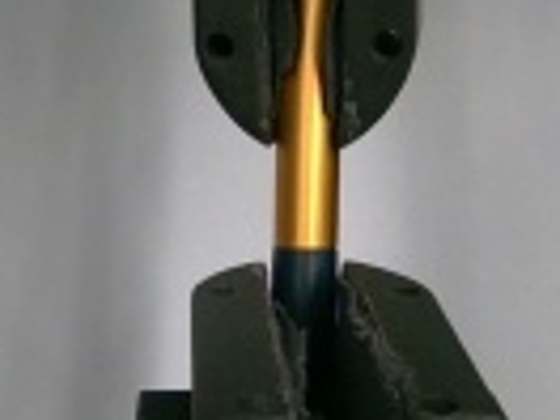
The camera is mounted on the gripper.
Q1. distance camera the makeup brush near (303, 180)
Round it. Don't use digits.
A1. Nine centimetres

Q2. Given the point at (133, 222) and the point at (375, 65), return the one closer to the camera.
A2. The point at (375, 65)

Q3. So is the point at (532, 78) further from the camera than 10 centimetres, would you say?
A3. Yes

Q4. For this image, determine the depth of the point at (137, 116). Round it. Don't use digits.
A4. Twenty-two centimetres

